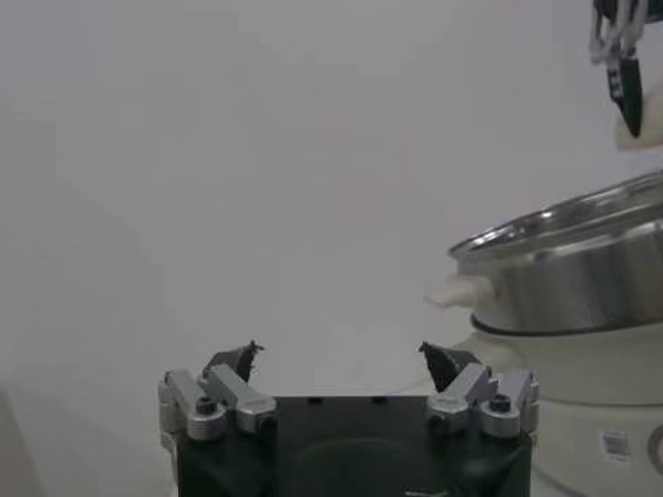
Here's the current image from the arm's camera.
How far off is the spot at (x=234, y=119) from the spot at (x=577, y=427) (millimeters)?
It's about 579 mm.
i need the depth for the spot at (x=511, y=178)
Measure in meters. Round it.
Depth: 0.76 m.
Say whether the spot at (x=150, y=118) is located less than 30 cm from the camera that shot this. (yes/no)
no
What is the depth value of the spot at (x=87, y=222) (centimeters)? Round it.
It's about 64 cm away.
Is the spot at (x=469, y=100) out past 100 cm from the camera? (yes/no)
no
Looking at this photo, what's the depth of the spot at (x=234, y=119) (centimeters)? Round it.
It's 67 cm away.
